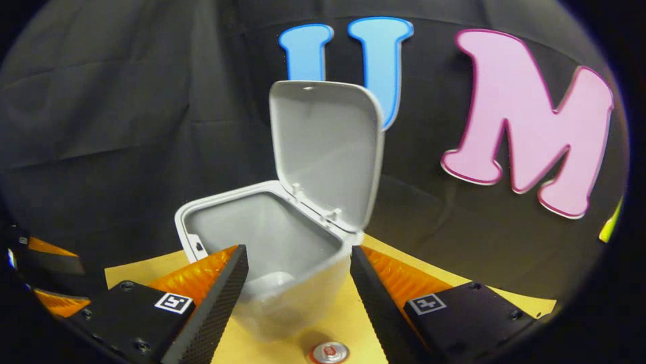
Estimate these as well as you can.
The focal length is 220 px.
the small grey plastic desktop bin z distance from camera: 48.1cm
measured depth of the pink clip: not in view
the point at <445, 66> z-depth: 29.5cm
